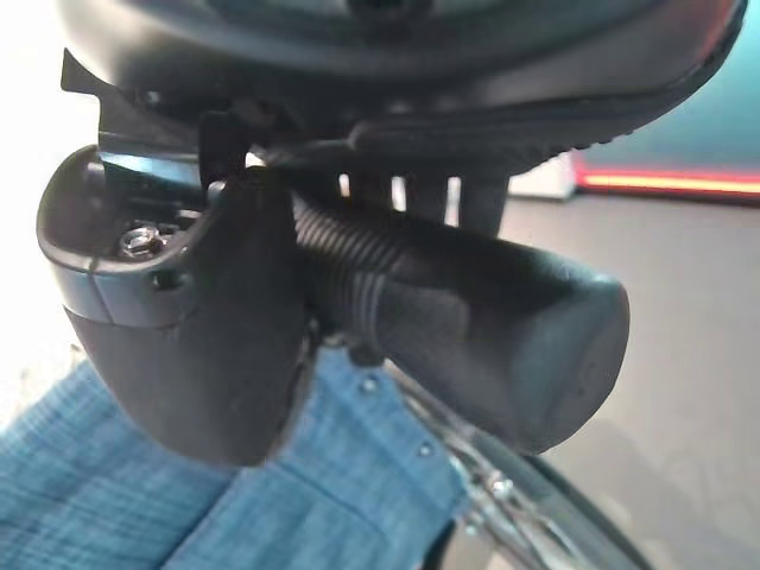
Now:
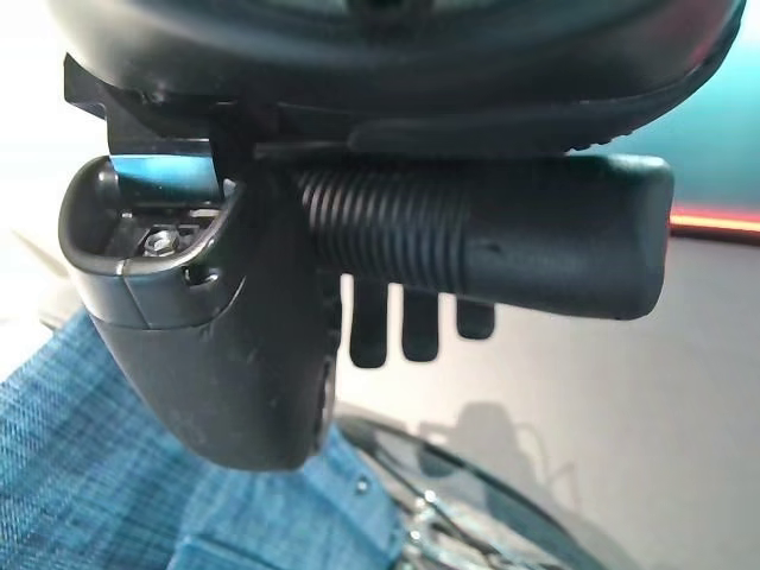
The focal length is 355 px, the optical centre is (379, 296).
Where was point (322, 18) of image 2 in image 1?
on the gripper
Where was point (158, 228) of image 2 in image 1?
moved
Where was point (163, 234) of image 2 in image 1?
moved
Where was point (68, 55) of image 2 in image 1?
on the gripper
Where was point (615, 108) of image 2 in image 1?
on the gripper
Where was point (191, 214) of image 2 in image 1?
moved
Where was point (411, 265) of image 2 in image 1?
moved
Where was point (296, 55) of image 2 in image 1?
on the gripper
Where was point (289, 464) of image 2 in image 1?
on the gripper
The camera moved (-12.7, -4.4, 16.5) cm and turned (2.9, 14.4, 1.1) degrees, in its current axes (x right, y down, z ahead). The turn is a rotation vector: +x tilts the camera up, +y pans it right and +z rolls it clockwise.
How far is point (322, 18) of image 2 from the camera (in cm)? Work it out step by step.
Match in image 1: it moves with the camera, so can't triangulate
Depth ≈ 4.6 cm
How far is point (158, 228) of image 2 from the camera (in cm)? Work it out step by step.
Match in image 1: it moved, so can't triangulate
Depth ≈ 6.2 cm
